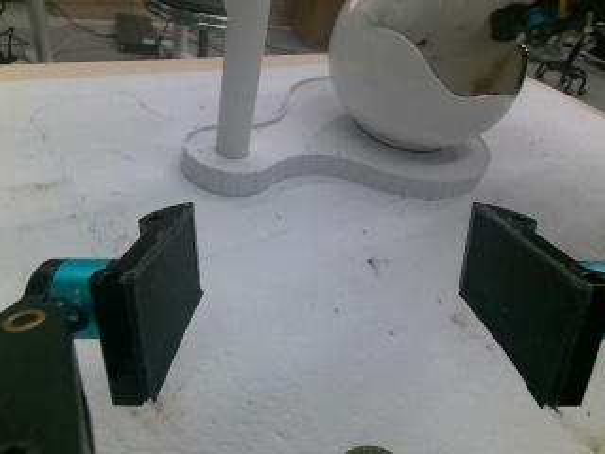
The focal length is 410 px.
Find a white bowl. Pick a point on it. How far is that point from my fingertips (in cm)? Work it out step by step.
Where the fingertips would meet: at (330, 254), depth ≈ 11.4 cm
White bowl: at (426, 80), depth ≈ 24.0 cm
Ahead = object depth - fingertip depth = 24.0 - 11.4 = 12.6 cm
Right of the fingertips ≈ 6.7 cm
Down from the fingertips ≈ -9.4 cm
Total distance = √(ahead² + right² + down²) = √(12.6² + 6.7² + (-9.4)²) = 17.1 cm
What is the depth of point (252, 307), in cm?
18.2
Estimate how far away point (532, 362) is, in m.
0.083
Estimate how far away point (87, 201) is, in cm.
21.1
